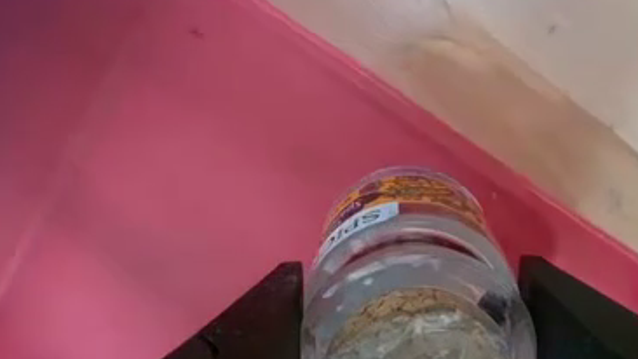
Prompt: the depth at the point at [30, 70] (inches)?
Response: Roughly 7.9 in

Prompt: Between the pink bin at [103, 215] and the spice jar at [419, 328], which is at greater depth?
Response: The pink bin

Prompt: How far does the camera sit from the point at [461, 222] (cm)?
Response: Roughly 10.1 cm

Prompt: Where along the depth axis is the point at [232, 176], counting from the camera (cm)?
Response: Roughly 20.8 cm

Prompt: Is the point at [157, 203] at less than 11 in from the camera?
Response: Yep

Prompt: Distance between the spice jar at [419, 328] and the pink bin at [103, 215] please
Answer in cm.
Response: Roughly 17.0 cm

